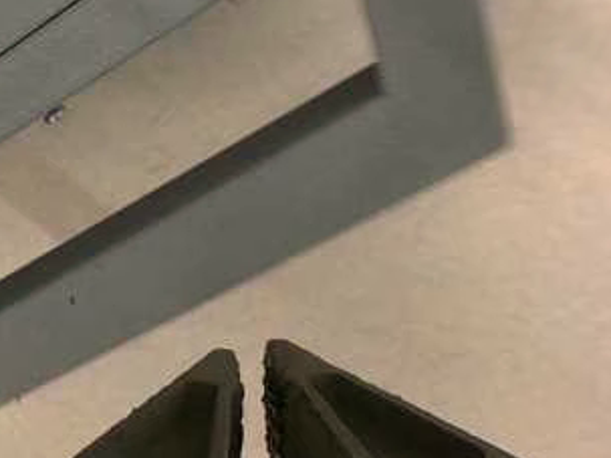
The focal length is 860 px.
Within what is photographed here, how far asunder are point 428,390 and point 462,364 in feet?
0.039

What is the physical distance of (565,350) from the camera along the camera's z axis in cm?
23.0

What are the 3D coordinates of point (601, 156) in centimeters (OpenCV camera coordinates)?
(7.0, -1.7, 21.3)

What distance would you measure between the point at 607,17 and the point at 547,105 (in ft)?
0.076

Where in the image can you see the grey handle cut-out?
[162,196]

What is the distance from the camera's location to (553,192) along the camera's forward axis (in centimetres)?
21.7

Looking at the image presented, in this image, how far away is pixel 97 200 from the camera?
0.746 ft

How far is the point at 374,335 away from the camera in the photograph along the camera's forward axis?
0.234 m

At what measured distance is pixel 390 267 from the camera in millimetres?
227

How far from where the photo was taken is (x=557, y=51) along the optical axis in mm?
206

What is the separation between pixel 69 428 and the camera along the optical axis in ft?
0.831

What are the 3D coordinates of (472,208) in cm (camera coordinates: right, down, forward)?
(4.1, -0.5, 22.0)

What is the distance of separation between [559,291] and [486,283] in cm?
1.8

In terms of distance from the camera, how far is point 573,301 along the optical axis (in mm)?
226

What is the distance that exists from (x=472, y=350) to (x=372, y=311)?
2.8 centimetres
